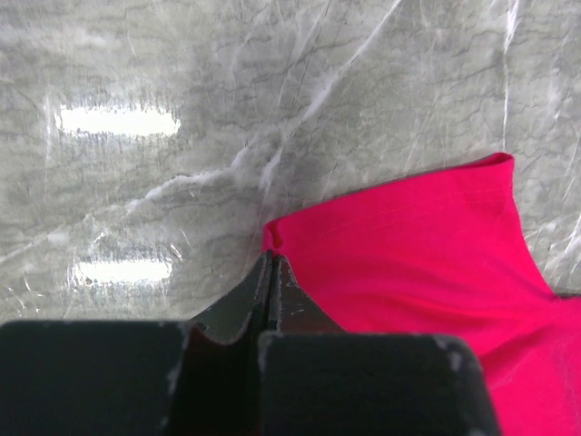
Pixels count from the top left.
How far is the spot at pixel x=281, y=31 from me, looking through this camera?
~6.1 in
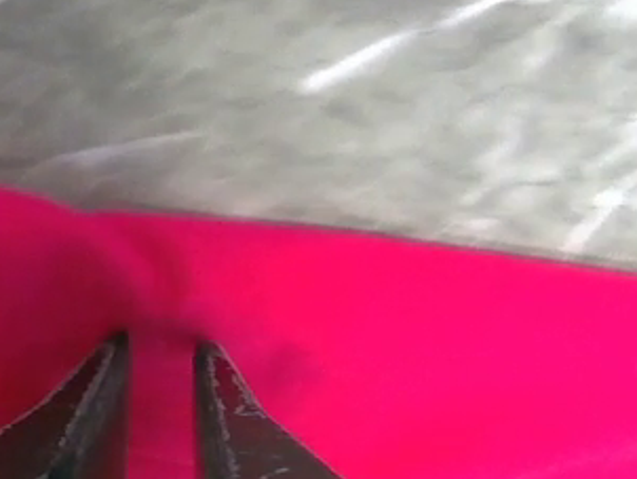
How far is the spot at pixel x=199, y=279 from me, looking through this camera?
~5.9 in
